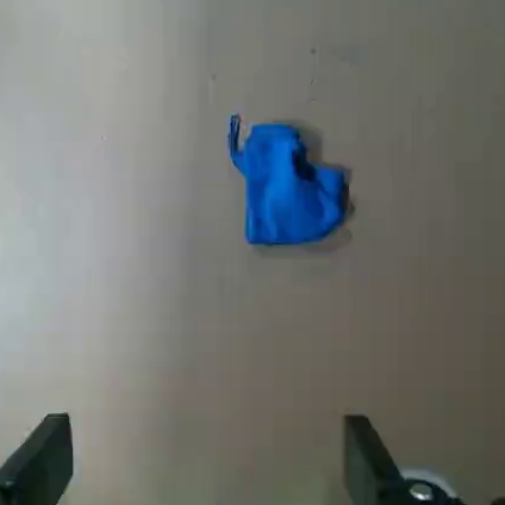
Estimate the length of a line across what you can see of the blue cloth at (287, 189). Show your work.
Physical span ≈ 14.0 cm
Edges: (287, 125), (287, 243)
Span in pixels = 243 − 125 = 118 px
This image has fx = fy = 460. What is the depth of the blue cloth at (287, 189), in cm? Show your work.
Distance from the camera = focal length × physical span ÷ span in pixels = 460 × 14.0 ÷ 118 = 54.6 cm
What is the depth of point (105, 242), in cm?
58.5
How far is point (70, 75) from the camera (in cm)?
55.0
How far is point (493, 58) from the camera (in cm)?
54.8
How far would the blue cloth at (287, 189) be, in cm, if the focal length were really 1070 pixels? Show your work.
Distance from the camera = focal length × physical span ÷ span in pixels = 1070 × 14.0 ÷ 118 = 126.9 cm
